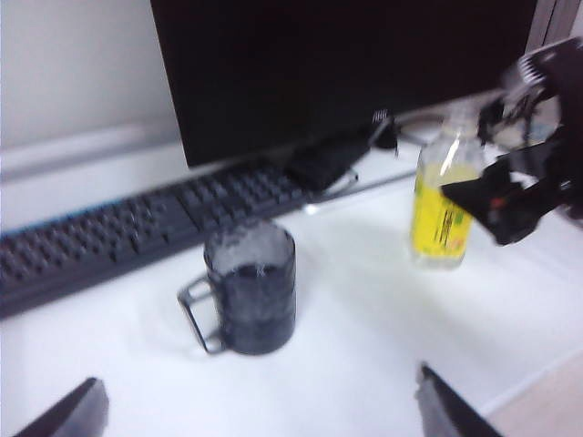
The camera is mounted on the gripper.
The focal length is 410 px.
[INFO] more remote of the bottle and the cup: The bottle
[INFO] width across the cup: 8.9 cm
